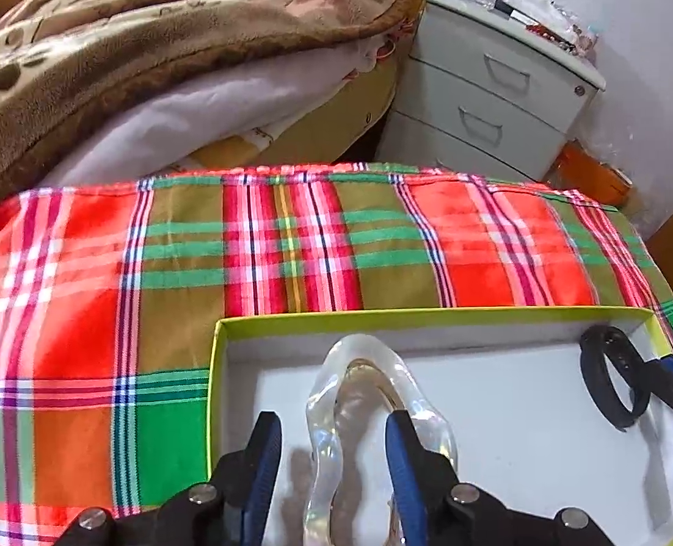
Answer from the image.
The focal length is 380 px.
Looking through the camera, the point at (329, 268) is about 18.9 cm away.
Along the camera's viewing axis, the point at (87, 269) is 16.0 cm out.
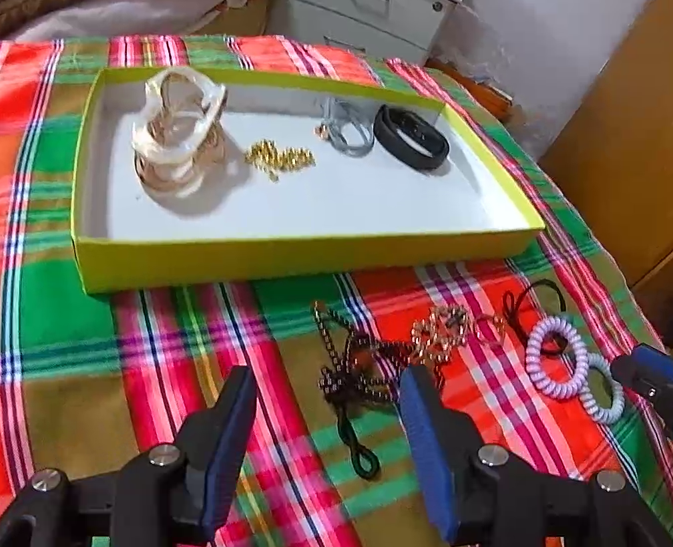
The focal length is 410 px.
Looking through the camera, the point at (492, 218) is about 29.7 cm away.
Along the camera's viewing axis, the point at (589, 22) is 99.5 cm out.
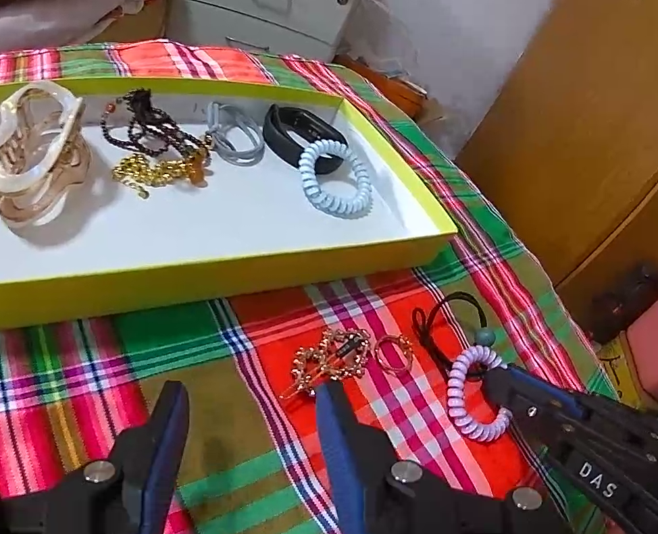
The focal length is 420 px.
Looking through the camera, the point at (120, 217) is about 18.3 cm away.
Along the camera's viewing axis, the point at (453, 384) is 20.8 cm out.
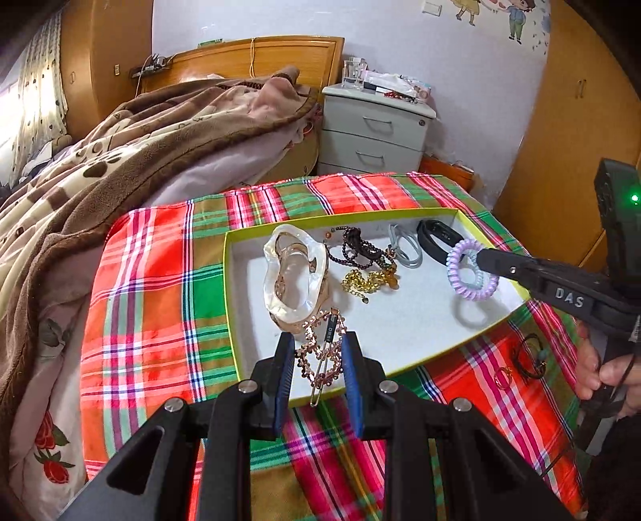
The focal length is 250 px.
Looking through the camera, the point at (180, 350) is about 16.2 cm away.
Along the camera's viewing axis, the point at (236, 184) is 52.4 cm out.
